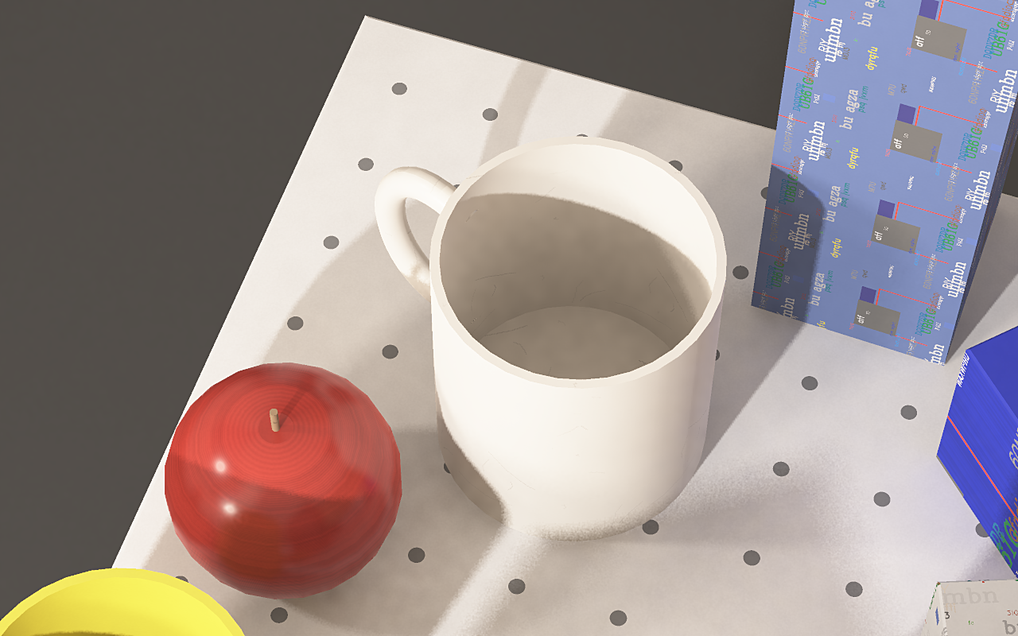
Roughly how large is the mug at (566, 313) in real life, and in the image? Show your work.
Physical span ≈ 13.4 cm
Edge pixels: (533, 142), (609, 536)
Span in the image = √((609 - 533)² + (536 - 142)²) = 401 px
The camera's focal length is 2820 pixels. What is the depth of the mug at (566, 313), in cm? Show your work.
Depth = focal length · physical span / span in the image = 2820 · 13.4 / 401 = 94.2 cm
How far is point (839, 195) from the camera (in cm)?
89.2
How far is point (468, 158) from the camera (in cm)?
99.7
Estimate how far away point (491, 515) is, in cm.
92.4
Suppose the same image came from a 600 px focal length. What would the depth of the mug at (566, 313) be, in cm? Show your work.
Depth = focal length · physical span / span in the image = 600 · 13.4 / 401 = 20.0 cm
